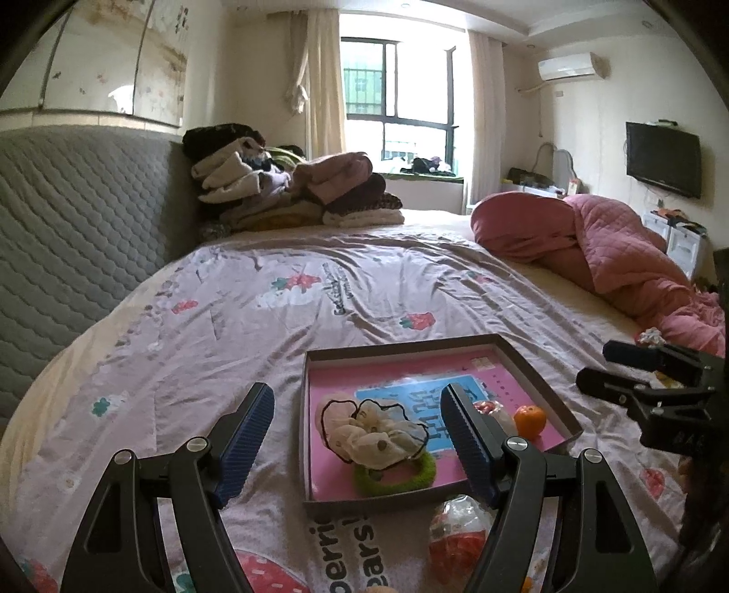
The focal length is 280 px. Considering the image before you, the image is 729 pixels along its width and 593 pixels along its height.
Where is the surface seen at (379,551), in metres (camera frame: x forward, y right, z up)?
(0.170, 0.016, -0.196)

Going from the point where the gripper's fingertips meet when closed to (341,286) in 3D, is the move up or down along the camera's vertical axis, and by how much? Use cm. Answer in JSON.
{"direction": "up", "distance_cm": 9.3}

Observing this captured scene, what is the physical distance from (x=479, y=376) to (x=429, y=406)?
100mm

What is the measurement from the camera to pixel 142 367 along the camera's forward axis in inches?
13.63

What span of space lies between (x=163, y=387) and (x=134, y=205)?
749mm

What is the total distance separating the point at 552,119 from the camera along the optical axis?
2020mm

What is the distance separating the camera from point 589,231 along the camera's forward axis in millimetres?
659

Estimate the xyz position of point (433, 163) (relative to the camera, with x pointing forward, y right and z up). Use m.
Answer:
(2.878, 0.854, 1.737)

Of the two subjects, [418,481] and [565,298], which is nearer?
[418,481]

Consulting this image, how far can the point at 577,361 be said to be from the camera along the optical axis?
37.6cm

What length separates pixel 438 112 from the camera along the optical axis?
9.367 ft

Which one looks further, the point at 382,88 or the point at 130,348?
the point at 382,88

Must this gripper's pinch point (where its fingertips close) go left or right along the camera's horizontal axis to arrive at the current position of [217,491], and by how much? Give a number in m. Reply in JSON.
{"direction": "left", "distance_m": 0.039}

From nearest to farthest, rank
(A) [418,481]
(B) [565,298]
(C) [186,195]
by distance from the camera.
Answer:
1. (A) [418,481]
2. (B) [565,298]
3. (C) [186,195]

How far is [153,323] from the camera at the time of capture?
46.2 cm

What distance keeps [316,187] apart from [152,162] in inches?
28.99

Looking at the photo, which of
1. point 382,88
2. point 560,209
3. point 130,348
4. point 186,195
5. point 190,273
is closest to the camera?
point 130,348

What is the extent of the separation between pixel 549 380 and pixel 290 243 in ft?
2.669

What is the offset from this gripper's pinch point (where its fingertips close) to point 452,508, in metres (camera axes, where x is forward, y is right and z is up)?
(0.036, 0.070, -0.113)

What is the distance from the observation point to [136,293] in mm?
593

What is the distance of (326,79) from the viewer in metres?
1.907

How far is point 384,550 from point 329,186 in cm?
123.8

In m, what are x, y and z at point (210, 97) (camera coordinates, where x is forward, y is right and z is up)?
(1.548, -1.221, 1.757)

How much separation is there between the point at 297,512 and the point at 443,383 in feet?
0.800

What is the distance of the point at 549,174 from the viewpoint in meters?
2.511

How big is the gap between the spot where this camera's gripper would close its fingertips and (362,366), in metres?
0.267
